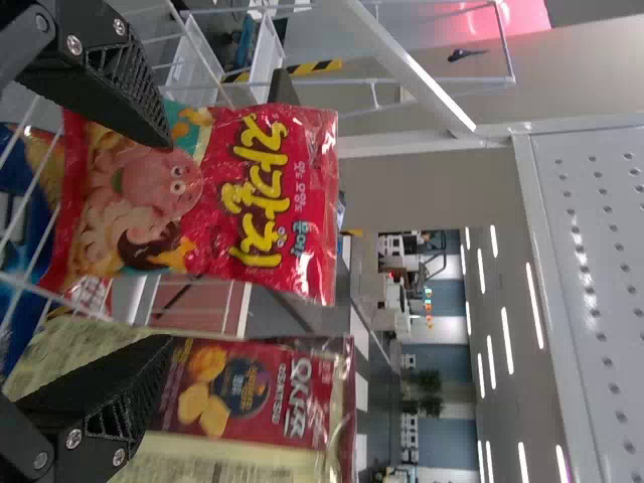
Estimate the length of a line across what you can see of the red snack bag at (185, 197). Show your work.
Actual size ≈ 21.1 cm
Edge pixels: (63, 191), (335, 206)
Apparent size = √((335 - 63)² + (206 - 191)²) = 272 px
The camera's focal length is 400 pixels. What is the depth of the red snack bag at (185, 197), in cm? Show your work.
Distance from the camera = focal length × actual size / apparent size = 400 × 21.1 / 272 = 31.0 cm
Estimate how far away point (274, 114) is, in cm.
34.1
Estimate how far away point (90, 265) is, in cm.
27.8
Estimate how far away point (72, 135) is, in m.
0.294
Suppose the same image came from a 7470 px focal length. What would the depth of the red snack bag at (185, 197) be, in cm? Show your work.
Distance from the camera = focal length × actual size / apparent size = 7470 × 21.1 / 272 = 579.5 cm
